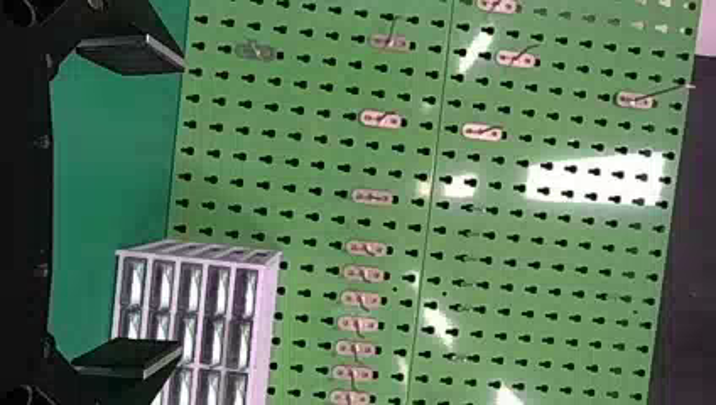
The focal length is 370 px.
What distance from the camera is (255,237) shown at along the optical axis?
0.70 metres

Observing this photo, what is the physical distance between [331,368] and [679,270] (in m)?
0.76

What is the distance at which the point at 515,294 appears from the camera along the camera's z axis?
0.70 m

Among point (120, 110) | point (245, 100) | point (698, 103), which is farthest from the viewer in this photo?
point (698, 103)

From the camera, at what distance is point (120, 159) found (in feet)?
1.69

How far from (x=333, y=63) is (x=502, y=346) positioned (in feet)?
2.09

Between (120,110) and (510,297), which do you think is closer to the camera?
(120,110)

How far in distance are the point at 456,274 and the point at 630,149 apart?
41.4 centimetres

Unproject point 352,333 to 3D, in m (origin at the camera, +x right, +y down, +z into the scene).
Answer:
(-0.009, 0.244, 0.690)

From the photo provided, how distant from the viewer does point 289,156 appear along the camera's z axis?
2.208 feet

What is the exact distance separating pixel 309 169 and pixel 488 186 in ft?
1.12

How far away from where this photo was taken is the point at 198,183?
26.38 inches

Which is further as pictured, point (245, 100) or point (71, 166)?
point (245, 100)

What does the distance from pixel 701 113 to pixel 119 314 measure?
115.0 cm

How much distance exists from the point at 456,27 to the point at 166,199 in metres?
0.63

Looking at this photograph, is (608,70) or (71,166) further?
(608,70)

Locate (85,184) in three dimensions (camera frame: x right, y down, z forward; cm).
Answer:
(-34.0, -2.5, 45.2)

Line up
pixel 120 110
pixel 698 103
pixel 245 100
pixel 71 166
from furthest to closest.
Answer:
pixel 698 103 > pixel 245 100 > pixel 120 110 > pixel 71 166

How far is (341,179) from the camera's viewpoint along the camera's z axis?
0.68 metres

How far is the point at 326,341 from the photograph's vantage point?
0.69 meters

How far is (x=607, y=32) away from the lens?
69.5cm

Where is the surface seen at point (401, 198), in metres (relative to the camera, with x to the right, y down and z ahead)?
(0.082, -0.012, 0.683)

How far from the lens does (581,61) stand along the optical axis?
0.69 m
